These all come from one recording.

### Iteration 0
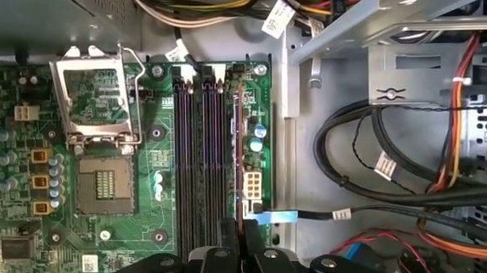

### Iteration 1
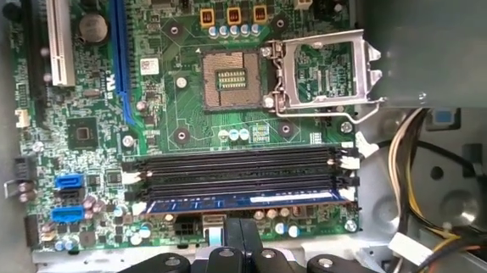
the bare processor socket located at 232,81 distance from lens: 23.9 cm
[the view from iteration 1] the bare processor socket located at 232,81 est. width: 3.9 cm
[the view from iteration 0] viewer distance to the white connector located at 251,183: 22.8 cm
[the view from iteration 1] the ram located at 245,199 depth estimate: 22.9 cm
